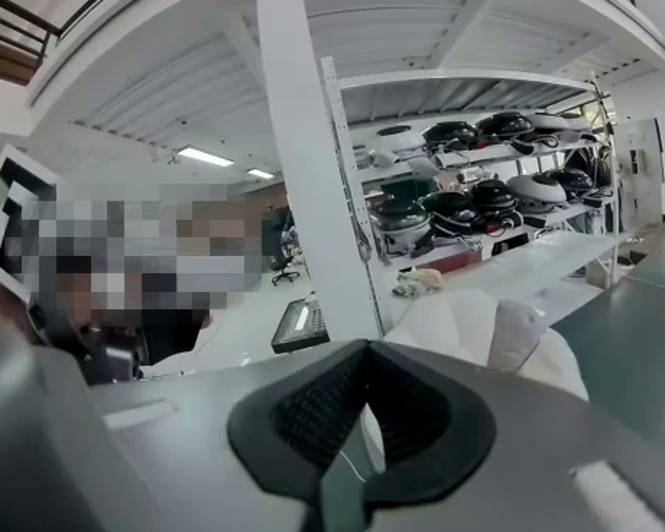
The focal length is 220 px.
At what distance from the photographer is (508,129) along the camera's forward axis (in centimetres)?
80.3

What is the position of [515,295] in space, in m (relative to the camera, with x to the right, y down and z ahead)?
(1.025, 0.202, 0.987)

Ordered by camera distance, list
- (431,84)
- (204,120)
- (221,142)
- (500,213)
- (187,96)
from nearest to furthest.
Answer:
(431,84) < (500,213) < (187,96) < (204,120) < (221,142)

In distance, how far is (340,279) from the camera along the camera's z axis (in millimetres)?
864

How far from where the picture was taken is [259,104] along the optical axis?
2.35m

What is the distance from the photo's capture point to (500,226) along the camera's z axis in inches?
34.16

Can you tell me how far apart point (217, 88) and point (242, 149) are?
2.03 m

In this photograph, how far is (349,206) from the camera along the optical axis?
0.86 m

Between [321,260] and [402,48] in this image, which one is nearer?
[321,260]

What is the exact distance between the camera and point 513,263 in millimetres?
1277

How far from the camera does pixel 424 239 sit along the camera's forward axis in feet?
2.89

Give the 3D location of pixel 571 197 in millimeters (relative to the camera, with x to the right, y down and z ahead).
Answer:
(1477, -385, 826)

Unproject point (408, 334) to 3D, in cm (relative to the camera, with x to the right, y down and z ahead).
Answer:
(30.2, 28.8, 84.8)

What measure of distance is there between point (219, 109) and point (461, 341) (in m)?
3.30

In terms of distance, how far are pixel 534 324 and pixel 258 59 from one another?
2684 mm

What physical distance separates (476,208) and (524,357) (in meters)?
0.76

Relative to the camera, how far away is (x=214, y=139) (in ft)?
9.82

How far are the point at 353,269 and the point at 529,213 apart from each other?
114.1 cm

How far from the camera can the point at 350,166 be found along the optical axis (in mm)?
826

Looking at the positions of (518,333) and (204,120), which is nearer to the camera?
(518,333)

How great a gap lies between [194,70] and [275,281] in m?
4.19

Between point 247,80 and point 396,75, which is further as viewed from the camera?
point 247,80

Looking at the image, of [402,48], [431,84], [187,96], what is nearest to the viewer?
[431,84]
